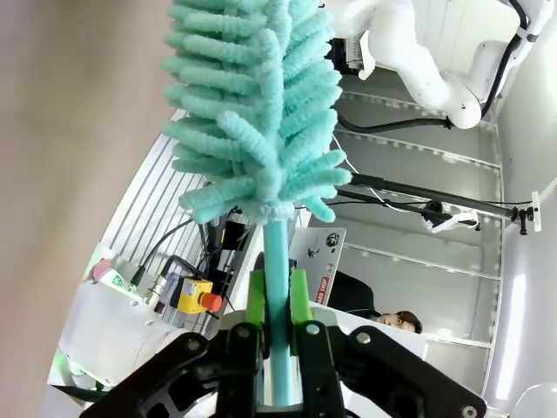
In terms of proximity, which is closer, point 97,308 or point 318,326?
point 318,326

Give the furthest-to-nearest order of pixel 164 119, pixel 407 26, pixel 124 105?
pixel 407 26, pixel 164 119, pixel 124 105

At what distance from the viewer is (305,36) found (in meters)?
0.101

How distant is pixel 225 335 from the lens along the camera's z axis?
0.103 m

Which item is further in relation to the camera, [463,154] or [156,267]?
[463,154]

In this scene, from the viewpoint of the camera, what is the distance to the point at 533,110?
2432mm

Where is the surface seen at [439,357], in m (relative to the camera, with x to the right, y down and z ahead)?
(1.339, 1.212, 2.252)

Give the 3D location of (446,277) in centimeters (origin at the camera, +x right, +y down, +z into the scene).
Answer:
(147.5, 56.2, 250.6)

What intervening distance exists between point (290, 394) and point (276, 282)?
5.4cm

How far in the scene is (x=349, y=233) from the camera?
2.794 m

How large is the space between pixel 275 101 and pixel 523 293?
9.520 ft

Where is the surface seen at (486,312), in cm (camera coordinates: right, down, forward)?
(183.5, 87.7, 231.5)

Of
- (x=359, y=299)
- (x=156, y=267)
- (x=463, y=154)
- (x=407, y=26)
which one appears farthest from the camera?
(x=463, y=154)

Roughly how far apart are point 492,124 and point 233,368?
4187 mm

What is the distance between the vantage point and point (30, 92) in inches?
6.05

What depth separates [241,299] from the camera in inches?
30.76

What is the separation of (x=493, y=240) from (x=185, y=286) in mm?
2959

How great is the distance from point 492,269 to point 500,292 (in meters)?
0.239

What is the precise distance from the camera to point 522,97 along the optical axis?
2.681 meters

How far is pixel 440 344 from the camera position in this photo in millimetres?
2292

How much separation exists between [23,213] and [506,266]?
3.242 meters

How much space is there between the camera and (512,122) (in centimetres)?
290.8

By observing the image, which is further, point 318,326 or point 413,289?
point 413,289
